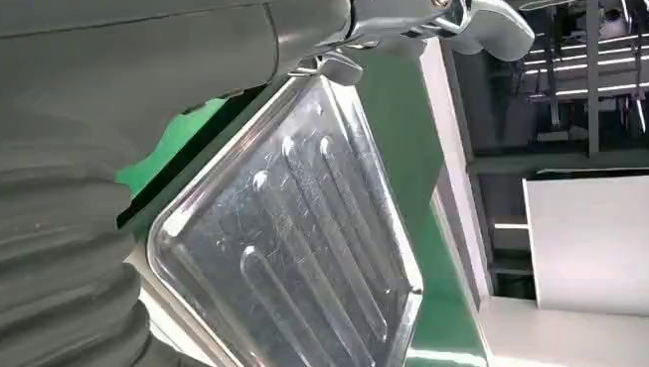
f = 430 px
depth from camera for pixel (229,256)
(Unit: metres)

0.2 m

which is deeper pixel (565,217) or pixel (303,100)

pixel (565,217)

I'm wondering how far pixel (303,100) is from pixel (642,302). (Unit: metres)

2.8 m

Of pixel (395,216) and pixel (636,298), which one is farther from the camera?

pixel (636,298)

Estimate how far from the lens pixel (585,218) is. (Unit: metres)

2.2 m

